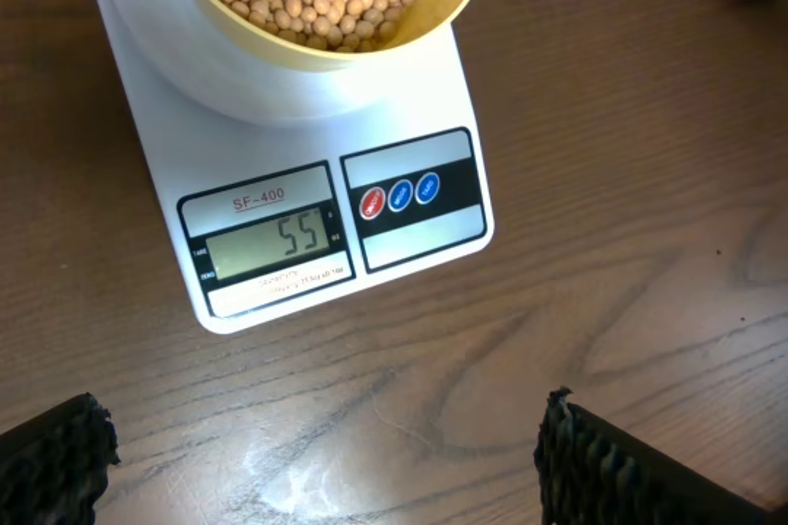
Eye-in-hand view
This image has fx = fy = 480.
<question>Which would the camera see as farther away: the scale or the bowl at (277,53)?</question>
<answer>The farther one is the scale.</answer>
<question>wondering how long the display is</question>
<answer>Estimated 2.0 inches.</answer>
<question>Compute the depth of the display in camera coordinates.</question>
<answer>8.3 inches, roughly.</answer>
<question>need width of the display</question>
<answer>The display: about 0.7 inches.</answer>
